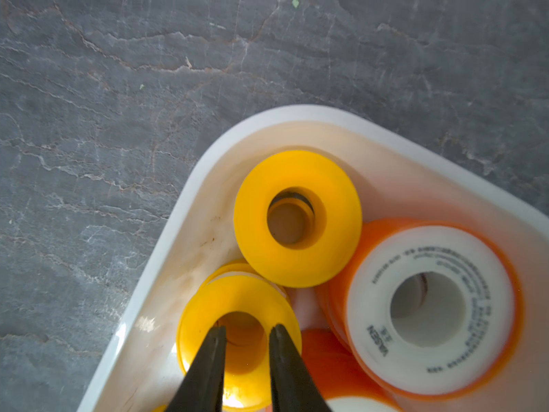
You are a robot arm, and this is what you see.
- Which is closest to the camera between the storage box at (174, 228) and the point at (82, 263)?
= storage box at (174, 228)
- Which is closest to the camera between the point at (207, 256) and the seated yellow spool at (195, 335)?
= seated yellow spool at (195, 335)
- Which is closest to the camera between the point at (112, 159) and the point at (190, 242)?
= point at (190, 242)
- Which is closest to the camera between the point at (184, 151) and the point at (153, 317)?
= point at (153, 317)
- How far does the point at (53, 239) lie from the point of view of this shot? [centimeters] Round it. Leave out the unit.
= 14
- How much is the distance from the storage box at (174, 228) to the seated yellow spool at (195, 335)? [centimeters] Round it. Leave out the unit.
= 5
